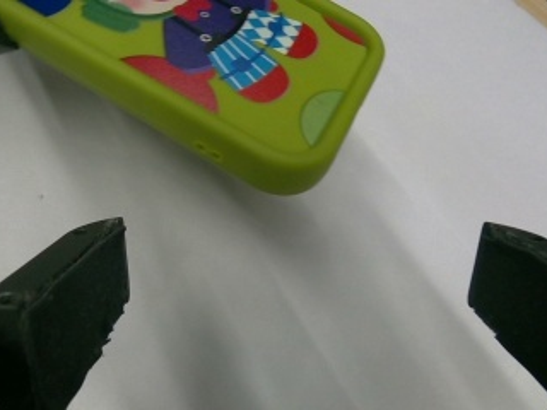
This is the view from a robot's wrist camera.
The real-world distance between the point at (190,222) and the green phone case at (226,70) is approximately 0.069 metres.
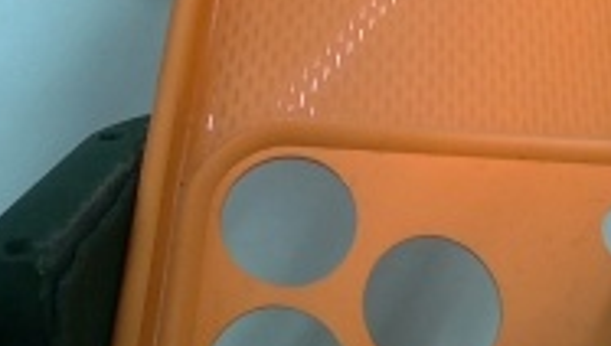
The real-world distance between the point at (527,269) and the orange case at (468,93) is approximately 0.022 metres.
